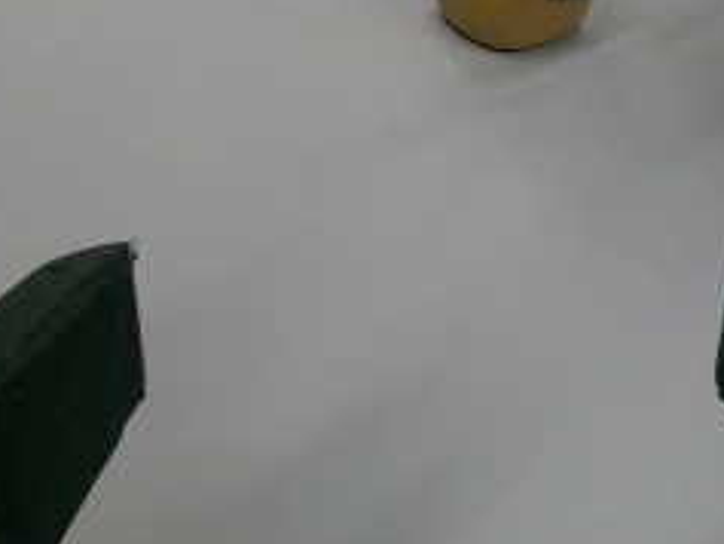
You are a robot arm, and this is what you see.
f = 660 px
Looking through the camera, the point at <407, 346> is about 8.3 in away.
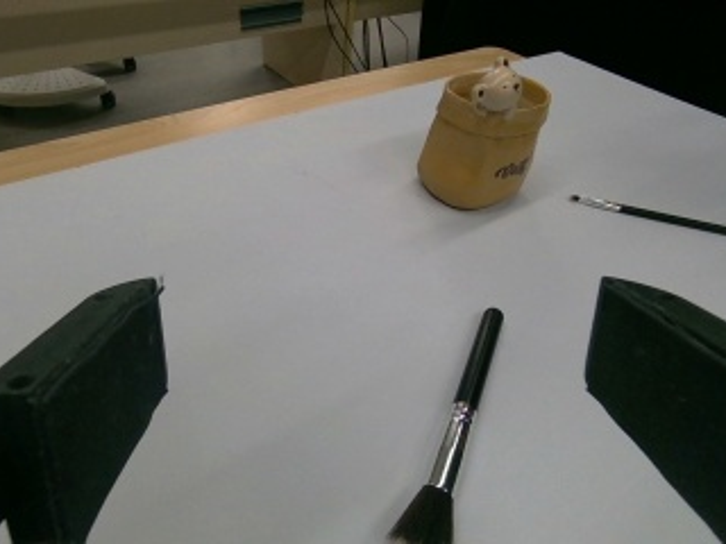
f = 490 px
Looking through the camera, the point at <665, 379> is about 3.2 in away.
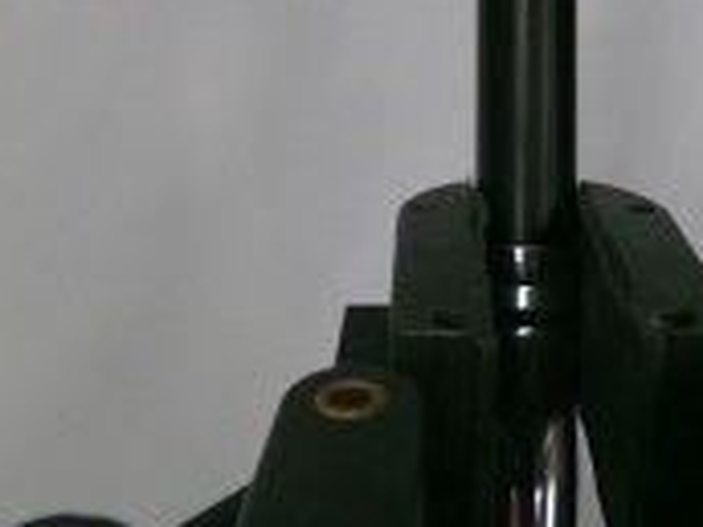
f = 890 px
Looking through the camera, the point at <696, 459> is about 2.6 in away.
